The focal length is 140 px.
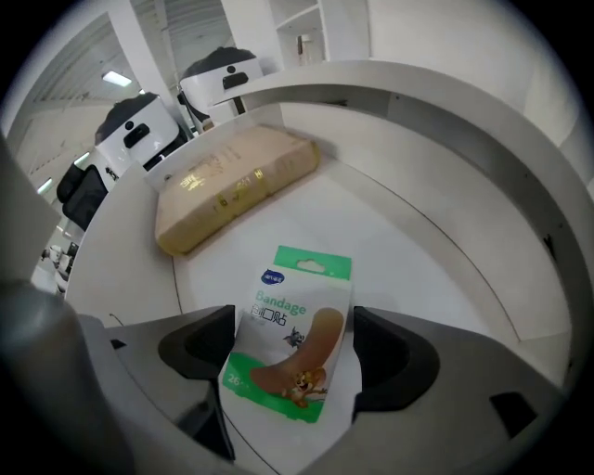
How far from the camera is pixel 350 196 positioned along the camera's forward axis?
6.31 inches

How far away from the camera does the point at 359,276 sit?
0.111 metres

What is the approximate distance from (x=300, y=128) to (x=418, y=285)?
10.40 inches

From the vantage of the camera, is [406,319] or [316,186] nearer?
[406,319]

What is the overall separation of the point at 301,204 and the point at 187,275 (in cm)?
15.0

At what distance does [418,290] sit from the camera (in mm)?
95

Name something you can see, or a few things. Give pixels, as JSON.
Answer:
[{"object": "bandage pack", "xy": [292, 335]}]

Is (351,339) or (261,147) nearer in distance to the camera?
(351,339)

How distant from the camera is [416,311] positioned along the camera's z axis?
0.087 m

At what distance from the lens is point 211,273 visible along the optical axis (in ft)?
0.421

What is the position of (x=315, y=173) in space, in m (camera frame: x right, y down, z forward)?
(0.027, -0.089, 0.183)

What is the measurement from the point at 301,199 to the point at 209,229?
0.108m

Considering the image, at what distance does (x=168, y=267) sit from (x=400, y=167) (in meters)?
0.279

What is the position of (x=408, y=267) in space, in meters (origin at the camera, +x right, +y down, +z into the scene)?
(0.104, 0.027, 0.107)

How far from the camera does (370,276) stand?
10.9 cm

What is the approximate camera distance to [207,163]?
17.5 centimetres

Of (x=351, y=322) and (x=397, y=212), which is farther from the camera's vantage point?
(x=397, y=212)

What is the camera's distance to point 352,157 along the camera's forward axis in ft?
0.518
